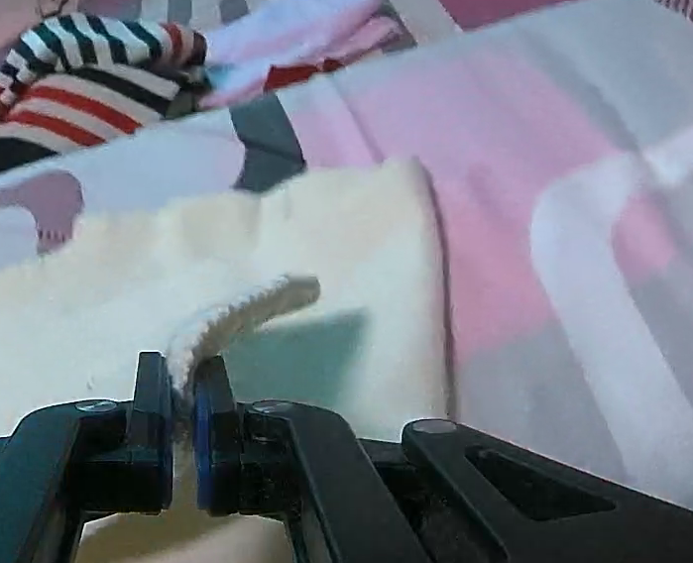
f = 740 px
Now find how far the spot at x=20, y=28 is from the cream garment located at x=83, y=303.

My estimate is 1351 millimeters.

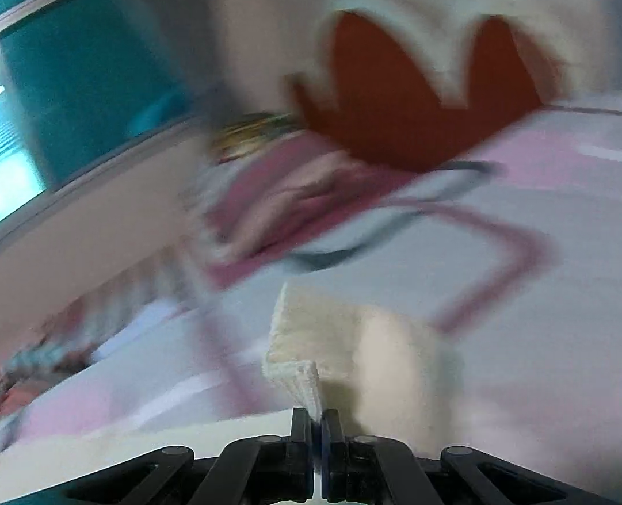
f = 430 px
Now find how far the spot at x=258, y=82 is from the spot at x=453, y=135.

My estimate is 1109 millimeters.

